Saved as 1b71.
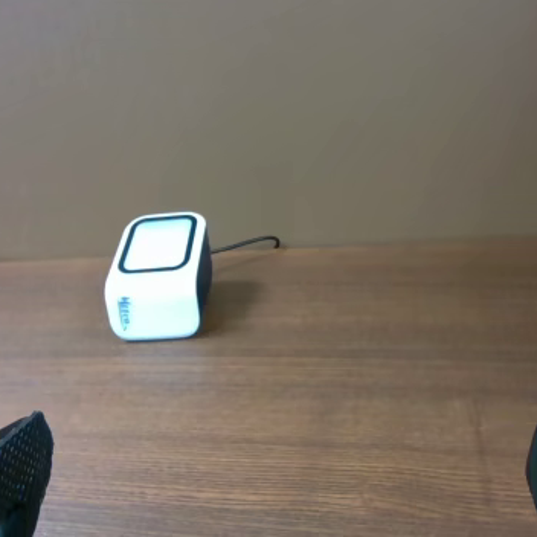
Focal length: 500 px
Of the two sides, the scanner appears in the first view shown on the left.
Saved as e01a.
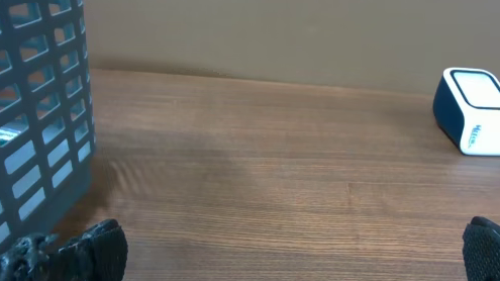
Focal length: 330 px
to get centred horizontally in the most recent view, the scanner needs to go left.
